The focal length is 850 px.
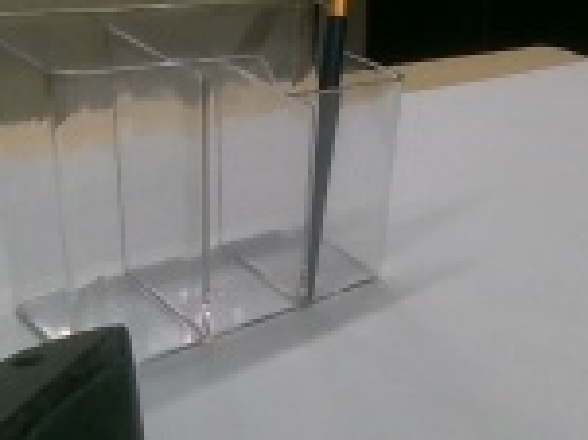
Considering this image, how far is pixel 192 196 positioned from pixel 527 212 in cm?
20.4

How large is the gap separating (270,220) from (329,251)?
34mm

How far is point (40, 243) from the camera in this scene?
0.925 ft

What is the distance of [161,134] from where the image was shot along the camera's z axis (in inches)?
10.46

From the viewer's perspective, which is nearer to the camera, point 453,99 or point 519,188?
point 519,188

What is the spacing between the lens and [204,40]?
1.069 feet

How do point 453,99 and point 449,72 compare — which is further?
point 449,72

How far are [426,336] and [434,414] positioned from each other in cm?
4.6

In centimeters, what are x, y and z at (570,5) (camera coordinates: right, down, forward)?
(51.2, -40.1, 154.2)

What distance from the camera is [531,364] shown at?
0.302 m

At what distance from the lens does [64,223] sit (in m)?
0.263

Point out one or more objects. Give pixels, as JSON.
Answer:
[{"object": "clear plastic holder", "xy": [153, 161]}, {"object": "orange-topped pencil", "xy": [329, 87]}]

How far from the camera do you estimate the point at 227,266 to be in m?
0.300

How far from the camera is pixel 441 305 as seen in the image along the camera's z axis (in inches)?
13.31

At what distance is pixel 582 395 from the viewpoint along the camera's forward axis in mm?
287

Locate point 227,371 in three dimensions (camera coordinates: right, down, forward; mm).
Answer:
(-21, 52, 294)

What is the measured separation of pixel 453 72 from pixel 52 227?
1.635 ft

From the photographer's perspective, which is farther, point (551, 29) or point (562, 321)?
point (551, 29)
